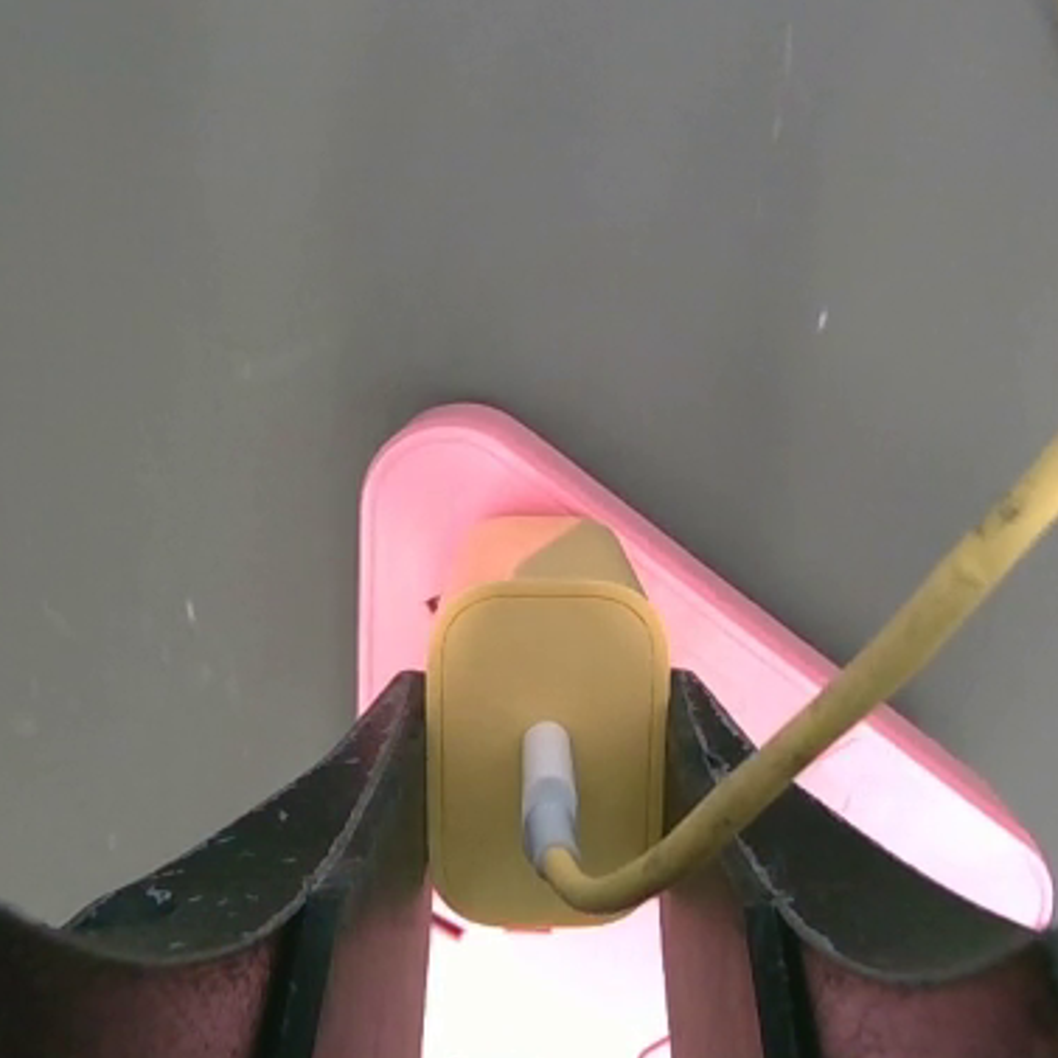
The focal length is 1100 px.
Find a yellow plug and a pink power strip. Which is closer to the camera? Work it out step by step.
Yellow plug: at (545, 663), depth ≈ 12.3 cm
Pink power strip: at (456, 464), depth ≈ 16.4 cm
Comparison: 12.3 < 16.4
Answer: yellow plug
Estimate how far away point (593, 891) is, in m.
0.103
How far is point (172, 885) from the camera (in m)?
0.078
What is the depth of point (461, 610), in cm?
12.2
